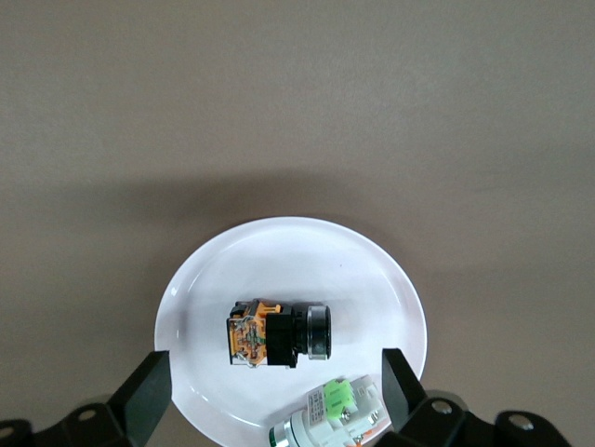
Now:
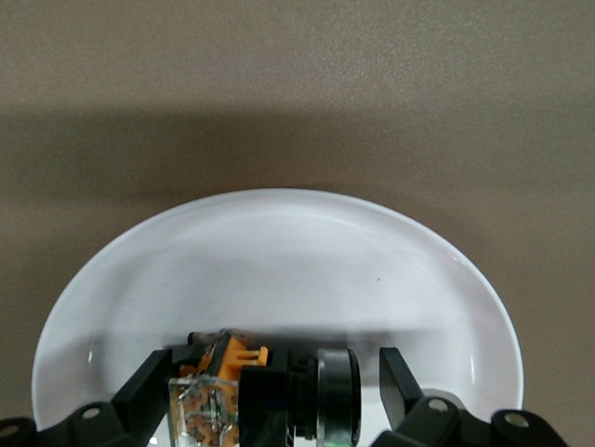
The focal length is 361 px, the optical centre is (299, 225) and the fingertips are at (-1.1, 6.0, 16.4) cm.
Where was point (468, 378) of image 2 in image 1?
[395, 322]
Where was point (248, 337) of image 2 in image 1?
[269, 301]
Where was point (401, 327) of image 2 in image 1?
[354, 292]
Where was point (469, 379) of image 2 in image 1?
[395, 322]
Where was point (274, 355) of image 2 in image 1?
[284, 309]
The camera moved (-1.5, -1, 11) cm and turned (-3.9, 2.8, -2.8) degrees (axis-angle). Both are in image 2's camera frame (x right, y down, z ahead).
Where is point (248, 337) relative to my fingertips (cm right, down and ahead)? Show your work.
Same point in image 1: (269, 301)
Lens distortion: small
Without the rotation = (269, 301) rotated by (3.9, -2.8, 2.8) degrees = (249, 274)
Parallax in y = 274 − 337 = -63 px
Pixels from centre = 274 − 225 = 49 px
Depth = (focal length × move down − pixels from centre × move ahead) ÷ parallax = (361 × (-1) − 49 × 11) ÷ (-63) = (-361 − 539) ÷ (-63) = -900 ÷ (-63) = 14.3 cm
Right of the camera = (x − centre x) × depth ÷ focal length = (248 − 299) × 14.3 ÷ 361 = -2.0 cm
Down from the camera = (y − centre y) × depth ÷ focal length = (337 − 225) × 14.3 ÷ 361 = 4.4 cm
Offset = (right, down, depth) − fingertips = (-2.0, 4.4, 14.3) − (-1.1, 6.0, 16.4) = (-0.9, -1.6, -2.1) cm
Would closing now pinch that exact spot? maybe
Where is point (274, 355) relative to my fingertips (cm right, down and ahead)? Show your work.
Same point in image 1: (284, 309)
Lens distortion: small
Without the rotation = (284, 309) rotated by (3.9, -2.8, 2.8) degrees = (263, 282)
Parallax in y = 282 − 355 = -73 px
Pixels from centre = 282 − 225 = 57 px
Depth = (focal length × move down − pixels from centre × move ahead) ÷ parallax = (361 × (-1) − 57 × 11) ÷ (-73) = (-361 − 627) ÷ (-73) = -988 ÷ (-73) = 13.5 cm
Right of the camera = (x − centre x) × depth ÷ focal length = (274 − 299) × 13.5 ÷ 361 = -0.9 cm
Down from the camera = (y − centre y) × depth ÷ focal length = (355 − 225) × 13.5 ÷ 361 = 4.9 cm
Offset = (right, down, depth) − fingertips = (-0.9, 4.9, 13.5) − (-1.1, 6.0, 16.4) = (0.2, -1.1, -2.9) cm
Would closing now pinch that exact spot? maybe
